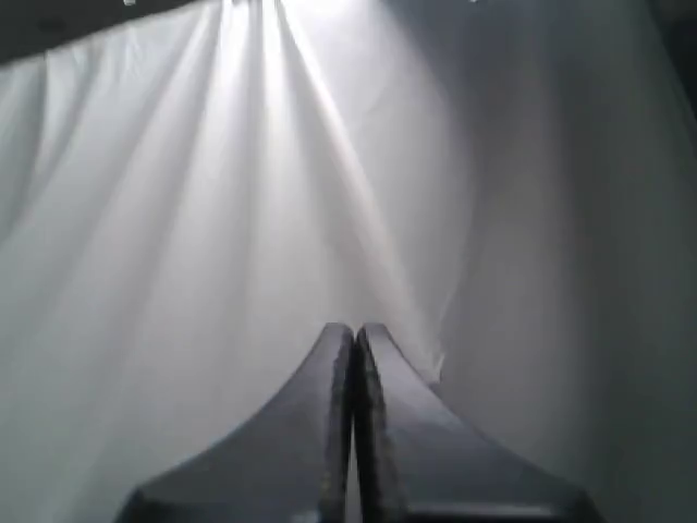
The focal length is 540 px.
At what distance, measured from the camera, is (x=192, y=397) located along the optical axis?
82.4 cm

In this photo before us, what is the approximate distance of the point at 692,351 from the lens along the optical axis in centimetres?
80.7

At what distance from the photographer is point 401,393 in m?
0.084

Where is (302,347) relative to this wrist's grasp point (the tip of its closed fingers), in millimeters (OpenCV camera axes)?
(-72, 134, 714)

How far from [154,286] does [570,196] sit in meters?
0.659

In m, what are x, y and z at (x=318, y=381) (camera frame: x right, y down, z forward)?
(-0.005, 0.023, 0.088)

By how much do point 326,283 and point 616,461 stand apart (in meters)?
0.517

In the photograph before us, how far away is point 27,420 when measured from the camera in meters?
0.814

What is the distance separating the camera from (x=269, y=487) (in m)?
0.055

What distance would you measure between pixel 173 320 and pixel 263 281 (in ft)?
0.491

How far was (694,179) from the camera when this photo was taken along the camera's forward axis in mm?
806

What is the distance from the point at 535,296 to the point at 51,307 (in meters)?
0.751

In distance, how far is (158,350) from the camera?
2.726ft

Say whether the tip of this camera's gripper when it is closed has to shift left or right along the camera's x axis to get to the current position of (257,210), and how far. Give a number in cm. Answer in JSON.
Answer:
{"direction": "left", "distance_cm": 14.4}

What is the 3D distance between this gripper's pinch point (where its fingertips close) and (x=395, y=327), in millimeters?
721

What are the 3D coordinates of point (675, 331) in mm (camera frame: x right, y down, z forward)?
(490, 138, 810)

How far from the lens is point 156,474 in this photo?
807 millimetres

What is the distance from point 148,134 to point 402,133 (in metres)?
0.413

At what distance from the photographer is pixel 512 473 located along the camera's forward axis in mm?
61

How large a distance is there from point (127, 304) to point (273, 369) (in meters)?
0.249

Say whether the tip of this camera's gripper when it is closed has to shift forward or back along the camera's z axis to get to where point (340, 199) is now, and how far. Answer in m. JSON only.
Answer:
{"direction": "forward", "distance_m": 0.735}

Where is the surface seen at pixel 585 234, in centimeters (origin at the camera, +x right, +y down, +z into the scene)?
(36.4, -0.7, 82.6)
